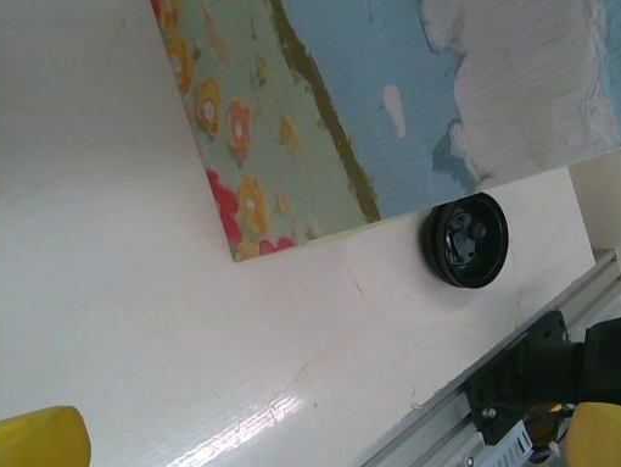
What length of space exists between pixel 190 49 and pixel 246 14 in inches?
2.81

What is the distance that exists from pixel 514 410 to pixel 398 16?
43.4 cm

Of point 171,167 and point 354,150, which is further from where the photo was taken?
point 171,167

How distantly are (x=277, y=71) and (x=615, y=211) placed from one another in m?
0.65

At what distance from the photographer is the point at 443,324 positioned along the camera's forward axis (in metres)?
0.45

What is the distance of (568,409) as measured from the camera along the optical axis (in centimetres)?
52.0

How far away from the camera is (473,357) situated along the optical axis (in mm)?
471

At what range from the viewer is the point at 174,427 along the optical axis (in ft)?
0.96

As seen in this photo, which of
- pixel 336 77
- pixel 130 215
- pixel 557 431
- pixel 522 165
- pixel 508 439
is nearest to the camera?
pixel 522 165

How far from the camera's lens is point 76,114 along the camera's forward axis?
0.29 meters

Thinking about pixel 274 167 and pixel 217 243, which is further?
pixel 217 243

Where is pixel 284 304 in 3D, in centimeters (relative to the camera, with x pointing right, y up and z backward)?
(-1.9, -5.2, -35.3)

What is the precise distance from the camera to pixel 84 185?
0.29 m

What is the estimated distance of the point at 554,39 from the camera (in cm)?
14.3

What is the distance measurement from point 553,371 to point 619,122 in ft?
1.27

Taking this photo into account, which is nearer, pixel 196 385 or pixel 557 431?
pixel 196 385

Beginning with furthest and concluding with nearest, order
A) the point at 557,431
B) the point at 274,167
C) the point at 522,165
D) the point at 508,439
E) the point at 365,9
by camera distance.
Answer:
the point at 557,431 → the point at 508,439 → the point at 274,167 → the point at 365,9 → the point at 522,165

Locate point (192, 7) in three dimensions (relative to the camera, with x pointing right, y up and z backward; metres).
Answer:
(-0.071, 0.136, -0.295)

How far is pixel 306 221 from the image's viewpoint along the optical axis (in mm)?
259

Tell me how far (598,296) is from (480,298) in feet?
0.91

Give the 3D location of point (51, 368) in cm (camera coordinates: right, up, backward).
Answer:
(-14.1, -7.4, -25.9)

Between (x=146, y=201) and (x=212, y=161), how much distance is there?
2.03 inches

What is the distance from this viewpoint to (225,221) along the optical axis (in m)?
0.33
